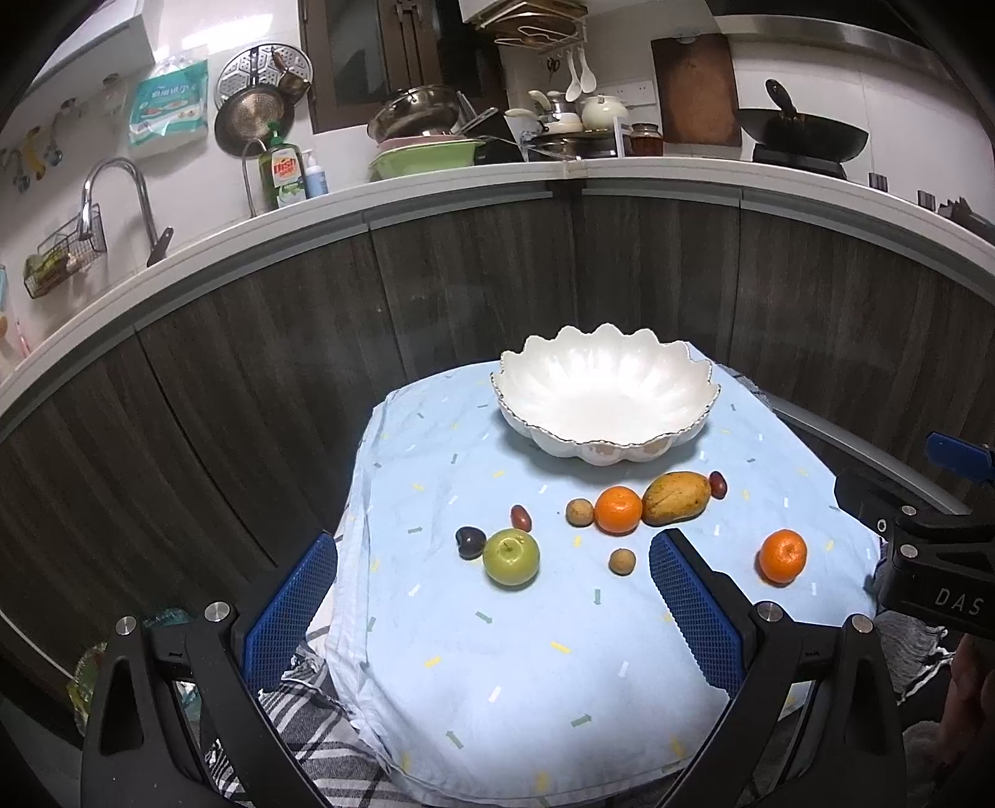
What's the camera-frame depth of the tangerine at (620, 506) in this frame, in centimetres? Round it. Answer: The depth is 33 centimetres.
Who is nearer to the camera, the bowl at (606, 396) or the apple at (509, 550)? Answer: The apple is the nearer one.
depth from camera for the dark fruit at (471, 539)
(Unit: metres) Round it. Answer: About 0.34 metres.
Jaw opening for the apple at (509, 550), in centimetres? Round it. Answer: About 5 centimetres, judging by the image.
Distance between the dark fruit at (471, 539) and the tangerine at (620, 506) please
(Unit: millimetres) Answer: Best guess: 139 millimetres.
